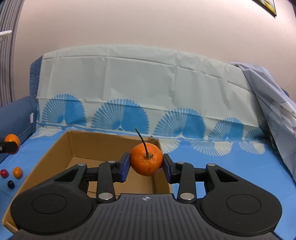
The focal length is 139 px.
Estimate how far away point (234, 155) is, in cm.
56.0
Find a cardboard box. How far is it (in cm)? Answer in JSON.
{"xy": [55, 147], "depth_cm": 30.9}
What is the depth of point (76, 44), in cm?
66.2
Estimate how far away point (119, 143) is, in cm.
40.6
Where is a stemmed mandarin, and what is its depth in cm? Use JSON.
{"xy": [146, 159], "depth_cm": 12.7}
